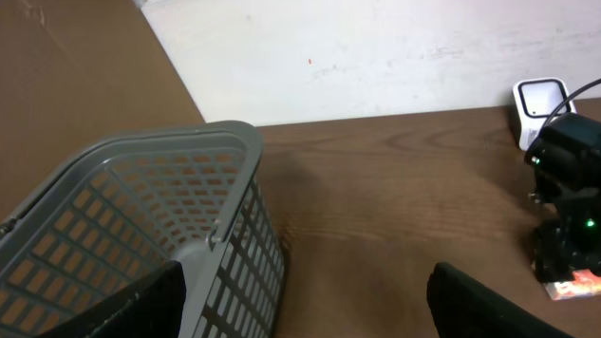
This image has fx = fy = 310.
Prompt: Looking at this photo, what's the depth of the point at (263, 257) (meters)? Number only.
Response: 0.403

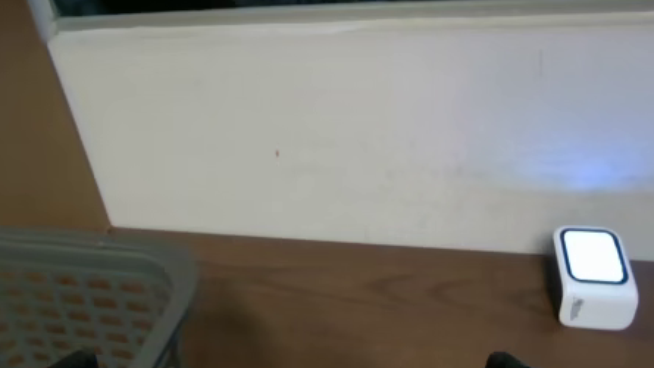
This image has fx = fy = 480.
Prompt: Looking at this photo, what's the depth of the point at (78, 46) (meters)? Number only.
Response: 0.713

